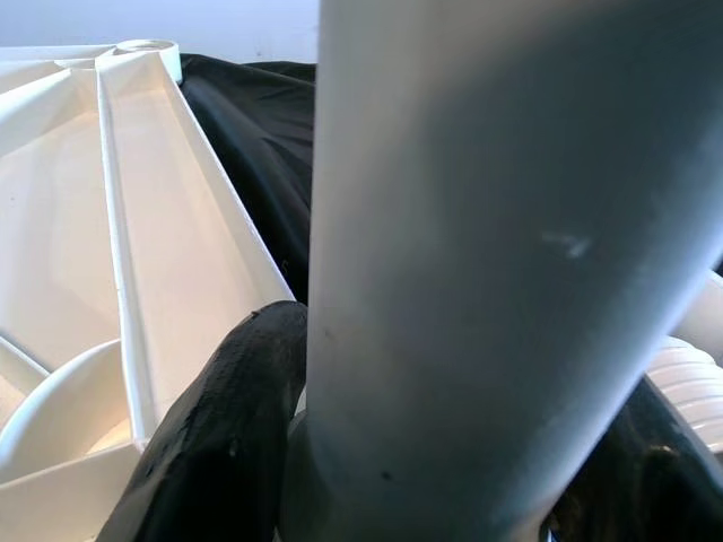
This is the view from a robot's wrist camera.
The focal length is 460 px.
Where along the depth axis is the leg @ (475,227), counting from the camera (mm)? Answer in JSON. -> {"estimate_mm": 48}
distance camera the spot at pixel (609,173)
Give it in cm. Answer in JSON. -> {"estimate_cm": 4.3}
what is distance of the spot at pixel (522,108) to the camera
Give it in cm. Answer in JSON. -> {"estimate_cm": 4.3}
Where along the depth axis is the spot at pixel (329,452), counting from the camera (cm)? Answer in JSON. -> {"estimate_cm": 6.5}
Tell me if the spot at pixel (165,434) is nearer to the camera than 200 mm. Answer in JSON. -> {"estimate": true}
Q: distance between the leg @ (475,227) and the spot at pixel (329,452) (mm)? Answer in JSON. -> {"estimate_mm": 38}
